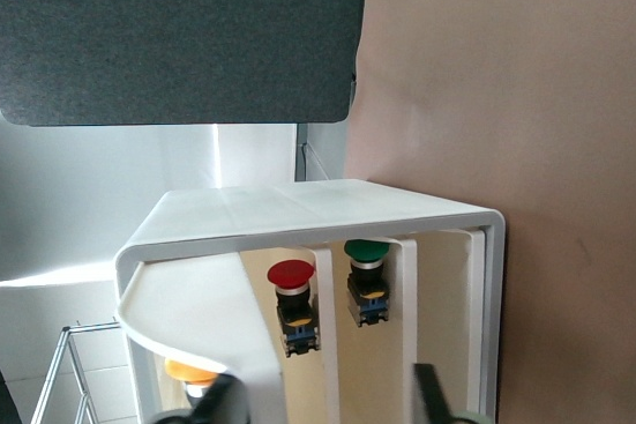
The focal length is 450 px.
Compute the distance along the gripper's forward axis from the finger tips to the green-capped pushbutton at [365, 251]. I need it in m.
About 0.217 metres
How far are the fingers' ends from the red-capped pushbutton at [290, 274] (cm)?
About 21.1 centimetres
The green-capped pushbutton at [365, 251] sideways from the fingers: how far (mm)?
19 millimetres right
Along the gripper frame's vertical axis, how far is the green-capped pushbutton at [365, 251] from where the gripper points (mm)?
26 millimetres up
